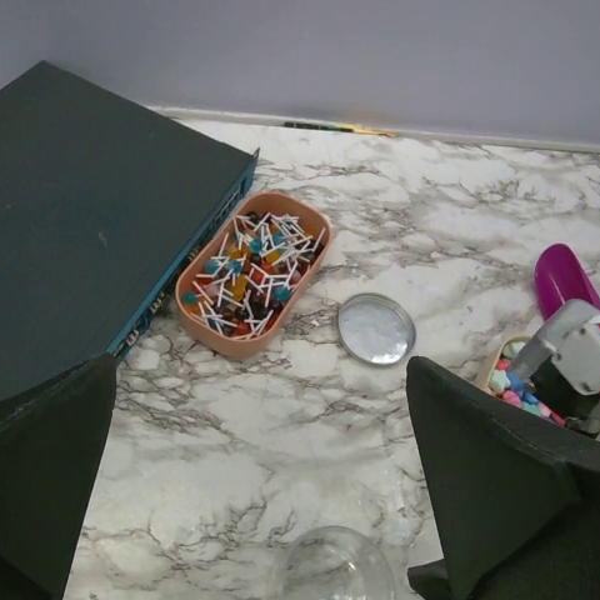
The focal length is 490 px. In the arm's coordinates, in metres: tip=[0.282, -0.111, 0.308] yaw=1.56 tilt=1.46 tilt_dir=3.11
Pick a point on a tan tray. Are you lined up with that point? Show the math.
Tan tray: at (313, 221)
Where the gripper would land if it went straight down: (208, 530)
Offset right in the picture ≈ 0.089 m
Offset up in the picture ≈ 0.308 m
Picture right, in the arm's axes = (cos(yaw), sin(yaw)) = (cos(1.56), sin(1.56)) = (0.011, 1.000)
Picture up, in the arm's axes = (-sin(yaw), cos(yaw)) = (-1.000, 0.011)
Move = offset right * picture right + offset up * picture up = 0.089 * (0.011, 1.000) + 0.308 * (-1.000, 0.011) = (-0.307, 0.092) m
New position = tip + move = (0.282, -0.111) + (-0.307, 0.092) = (-0.025, -0.019) m
Distance to move = sqrt((-0.307)^2 + 0.092^2) = 0.320 m
Lined up (within 0.02 m)? 0.320 >= 0.02, so no
